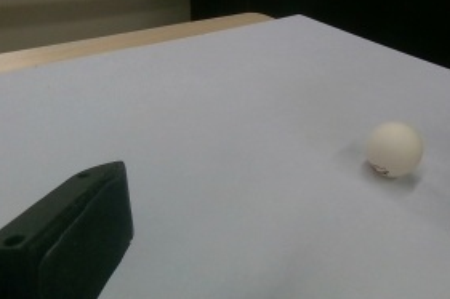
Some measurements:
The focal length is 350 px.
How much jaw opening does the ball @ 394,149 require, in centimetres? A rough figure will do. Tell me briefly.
The ball @ 394,149 measures 4 centimetres across.
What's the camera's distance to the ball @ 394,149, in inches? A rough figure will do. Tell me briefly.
The distance between the lens and the ball @ 394,149 is 9 inches.
